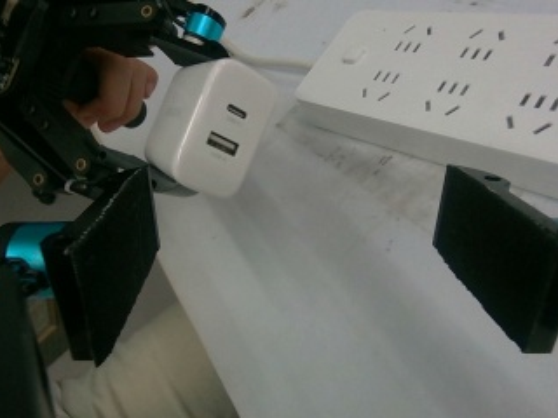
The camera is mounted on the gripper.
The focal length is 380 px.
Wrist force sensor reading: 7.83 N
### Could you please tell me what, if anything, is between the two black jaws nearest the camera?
Nothing is held between the two nearest jaws, which are open above the white surface.

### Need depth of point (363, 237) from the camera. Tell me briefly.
About 22.4 cm from the camera.

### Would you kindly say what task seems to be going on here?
It looks like a white charger is being handled near a power strip, perhaps to plug it in or after unplugging it.

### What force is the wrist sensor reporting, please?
It reports 7.83 N.

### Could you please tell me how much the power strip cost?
Sorry, the photo can't show its price.

